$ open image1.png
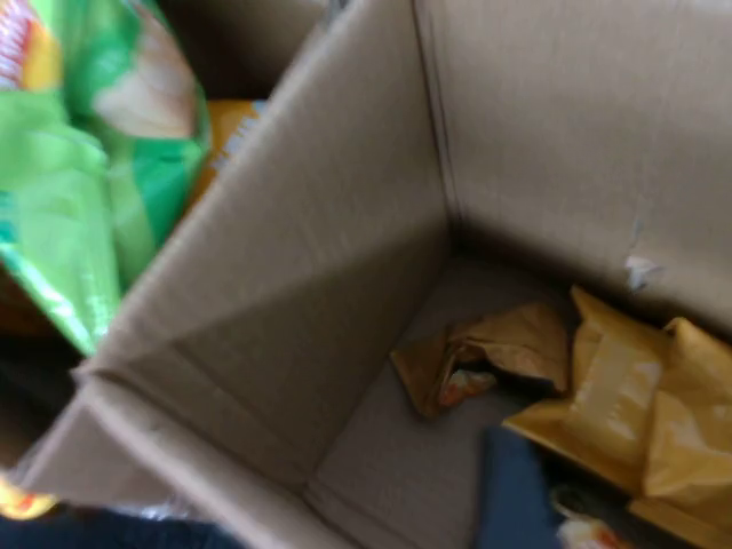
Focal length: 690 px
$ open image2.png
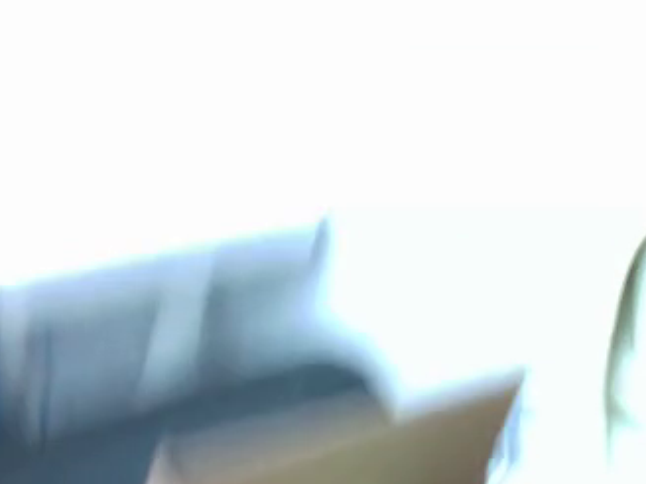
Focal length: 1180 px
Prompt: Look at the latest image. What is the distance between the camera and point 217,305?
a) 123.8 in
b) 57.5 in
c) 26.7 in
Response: c) 26.7 in

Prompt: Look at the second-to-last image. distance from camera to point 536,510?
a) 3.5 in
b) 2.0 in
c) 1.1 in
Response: a) 3.5 in

